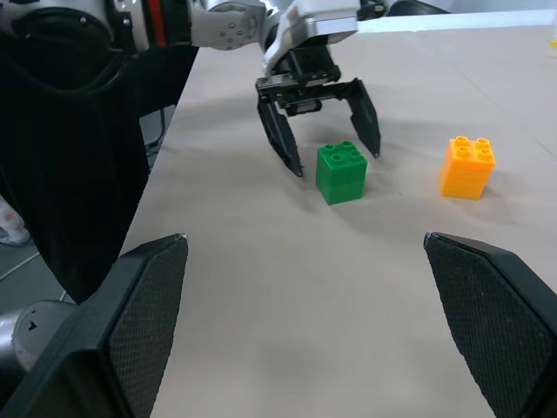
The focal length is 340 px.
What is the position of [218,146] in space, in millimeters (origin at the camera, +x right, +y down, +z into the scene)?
(-57, -63, 347)

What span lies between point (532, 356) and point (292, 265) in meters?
0.174

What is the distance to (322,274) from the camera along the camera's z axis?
224 mm

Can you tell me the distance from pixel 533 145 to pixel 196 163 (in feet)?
1.062

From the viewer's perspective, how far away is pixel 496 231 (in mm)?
249

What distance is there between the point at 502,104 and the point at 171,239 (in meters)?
0.438

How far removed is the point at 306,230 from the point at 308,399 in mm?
118

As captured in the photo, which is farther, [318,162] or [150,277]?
[318,162]

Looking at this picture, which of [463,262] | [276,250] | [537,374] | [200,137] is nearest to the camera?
[537,374]

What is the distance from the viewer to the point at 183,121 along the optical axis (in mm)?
391

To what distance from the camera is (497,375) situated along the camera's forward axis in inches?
2.74

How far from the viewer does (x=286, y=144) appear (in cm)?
28.0

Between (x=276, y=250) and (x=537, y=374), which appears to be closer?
(x=537, y=374)

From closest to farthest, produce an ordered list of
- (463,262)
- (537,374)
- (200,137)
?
1. (537,374)
2. (463,262)
3. (200,137)

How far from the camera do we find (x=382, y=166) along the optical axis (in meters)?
0.309

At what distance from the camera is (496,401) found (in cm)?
7.0

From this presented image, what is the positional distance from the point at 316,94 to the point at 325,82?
0.015 metres

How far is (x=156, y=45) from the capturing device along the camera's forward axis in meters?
0.326

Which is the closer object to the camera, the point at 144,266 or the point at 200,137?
the point at 144,266

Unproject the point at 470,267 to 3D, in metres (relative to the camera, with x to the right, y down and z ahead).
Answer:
(0.045, 0.014, 0.079)

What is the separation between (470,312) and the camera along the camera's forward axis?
0.079m

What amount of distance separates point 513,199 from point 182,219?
0.867 ft

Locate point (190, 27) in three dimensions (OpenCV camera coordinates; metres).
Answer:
(-0.079, -0.169, 0.318)
